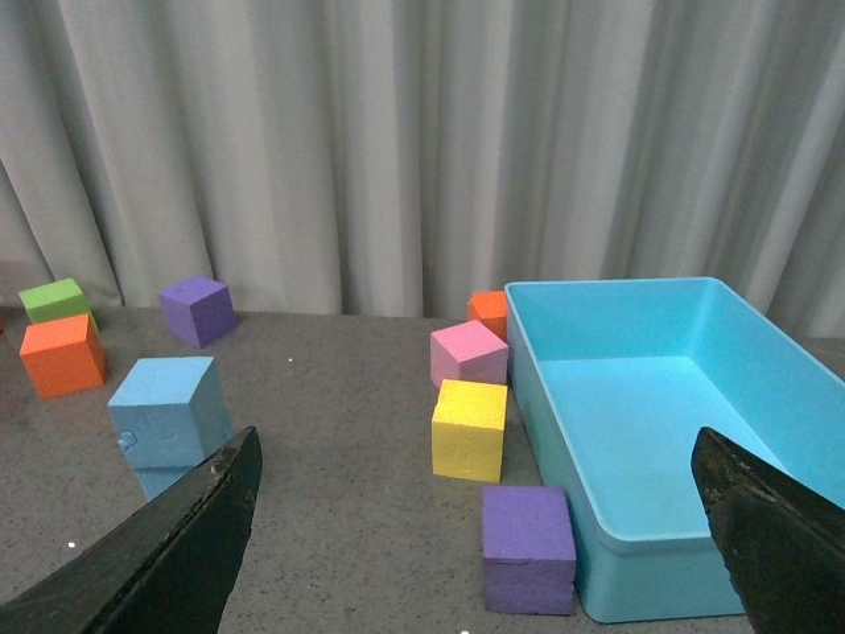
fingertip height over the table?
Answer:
Roughly 28.2 centimetres
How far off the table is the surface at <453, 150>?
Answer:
Roughly 20.9 centimetres
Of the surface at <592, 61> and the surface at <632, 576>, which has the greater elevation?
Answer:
The surface at <592, 61>
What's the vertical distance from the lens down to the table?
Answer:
Roughly 35.2 centimetres
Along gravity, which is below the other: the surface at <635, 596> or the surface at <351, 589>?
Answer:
The surface at <351, 589>
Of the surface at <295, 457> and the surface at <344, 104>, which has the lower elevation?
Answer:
The surface at <295, 457>
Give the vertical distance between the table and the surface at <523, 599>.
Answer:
Roughly 1.8 centimetres
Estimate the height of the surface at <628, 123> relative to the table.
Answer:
Roughly 24.8 centimetres
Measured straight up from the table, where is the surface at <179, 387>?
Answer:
Roughly 11.3 centimetres
